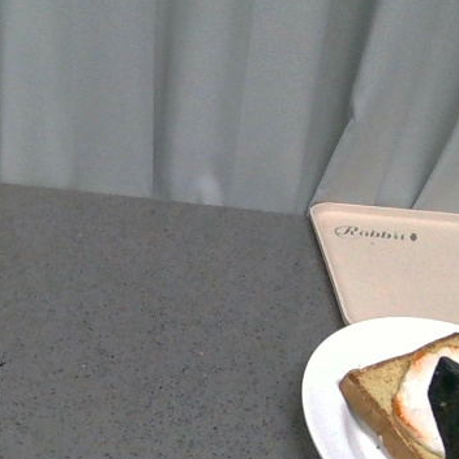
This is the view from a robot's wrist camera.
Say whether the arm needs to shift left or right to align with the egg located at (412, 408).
right
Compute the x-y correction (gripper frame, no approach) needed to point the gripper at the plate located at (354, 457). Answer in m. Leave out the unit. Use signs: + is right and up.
(+0.117, -0.203)
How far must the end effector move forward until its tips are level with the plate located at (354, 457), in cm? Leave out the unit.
15.7
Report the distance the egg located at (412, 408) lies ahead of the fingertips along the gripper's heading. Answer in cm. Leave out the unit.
18.1
